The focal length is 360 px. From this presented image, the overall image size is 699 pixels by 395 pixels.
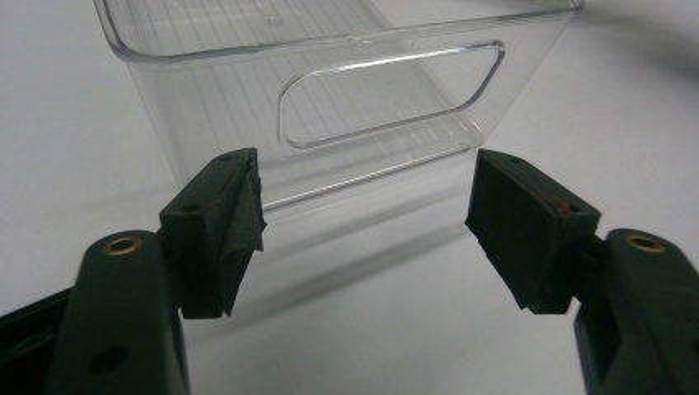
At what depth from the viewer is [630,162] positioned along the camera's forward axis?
0.21 m

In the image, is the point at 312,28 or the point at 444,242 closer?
the point at 444,242

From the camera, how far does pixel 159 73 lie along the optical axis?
0.08m

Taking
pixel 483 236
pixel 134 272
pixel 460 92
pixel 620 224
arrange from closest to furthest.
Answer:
pixel 134 272, pixel 483 236, pixel 620 224, pixel 460 92

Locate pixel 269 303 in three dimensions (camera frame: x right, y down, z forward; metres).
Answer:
(-0.030, 0.039, 0.132)

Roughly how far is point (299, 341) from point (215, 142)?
74 mm

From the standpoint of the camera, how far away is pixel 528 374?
13.4cm

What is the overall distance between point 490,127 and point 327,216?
3.86 inches

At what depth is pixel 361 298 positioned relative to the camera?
0.14 metres

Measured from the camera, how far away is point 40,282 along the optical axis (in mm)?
122

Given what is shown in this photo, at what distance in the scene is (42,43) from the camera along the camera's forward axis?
0.18 meters

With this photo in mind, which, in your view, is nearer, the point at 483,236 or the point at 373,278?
the point at 483,236

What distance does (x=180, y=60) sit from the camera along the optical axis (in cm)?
7.8

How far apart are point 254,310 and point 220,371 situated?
22mm

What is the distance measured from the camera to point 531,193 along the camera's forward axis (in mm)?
85

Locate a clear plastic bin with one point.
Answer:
[347, 91]

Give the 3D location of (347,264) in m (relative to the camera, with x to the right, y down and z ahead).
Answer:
(-0.001, 0.027, 0.146)
